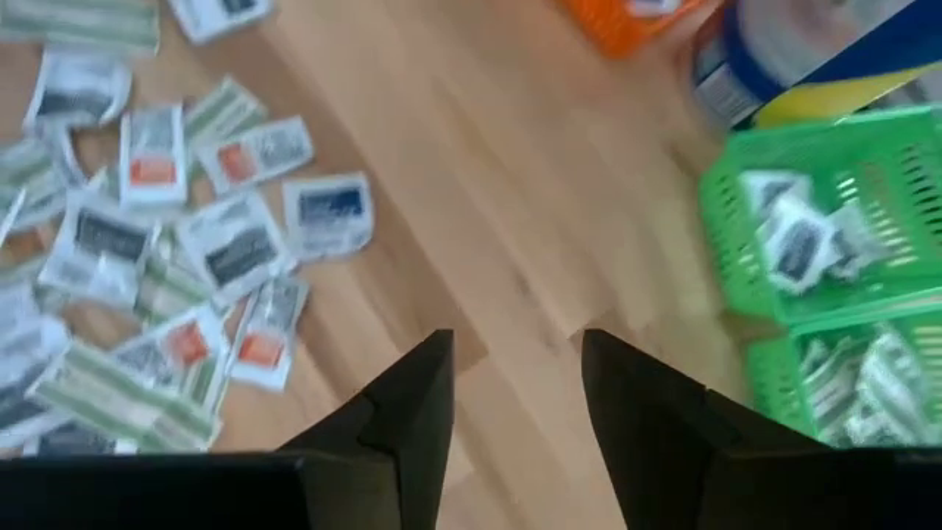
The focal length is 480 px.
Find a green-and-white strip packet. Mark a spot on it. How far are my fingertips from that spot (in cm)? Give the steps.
Where the fingertips would meet: pixel (522, 346), depth ≈ 10.9 cm
Green-and-white strip packet: pixel (136, 412), depth ≈ 25.0 cm
Forward = object depth − fingertip depth = 25.0 − 10.9 = 14.1 cm
Right of the fingertips ≈ -19.1 cm
Down from the fingertips ≈ 6.0 cm
Straight-line distance = √(forward² + right² + down²) = √(14.1² + (-19.1)² + 6.0²) = 24.5 cm
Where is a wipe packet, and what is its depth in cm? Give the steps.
Pixel: (275, 302)
Edge pixels: (255, 384), (282, 277)
Size in the image = √((282 − 255)² + (384 − 277)²) = 110 px
Actual size ≈ 6.1 cm
Distance = focal length × actual size / size in the image = 480 × 6.1 / 110 = 26.6 cm
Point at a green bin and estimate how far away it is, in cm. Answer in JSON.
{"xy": [869, 155], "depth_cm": 32.9}
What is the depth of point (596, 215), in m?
0.31
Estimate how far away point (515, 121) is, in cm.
31.5
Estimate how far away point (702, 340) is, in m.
0.31
